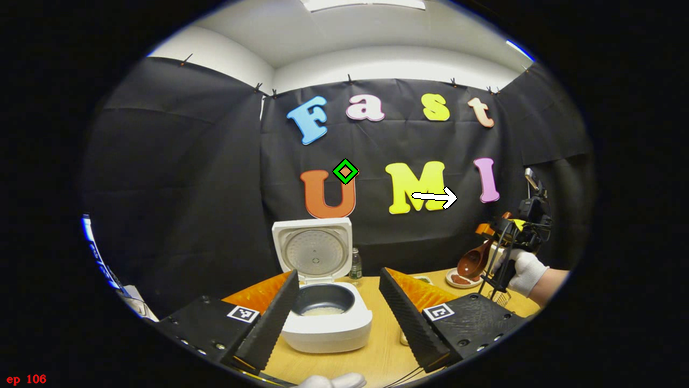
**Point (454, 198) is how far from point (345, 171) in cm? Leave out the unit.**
59.0

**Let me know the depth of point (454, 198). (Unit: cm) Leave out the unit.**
75.4

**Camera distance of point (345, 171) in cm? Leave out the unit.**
86.5

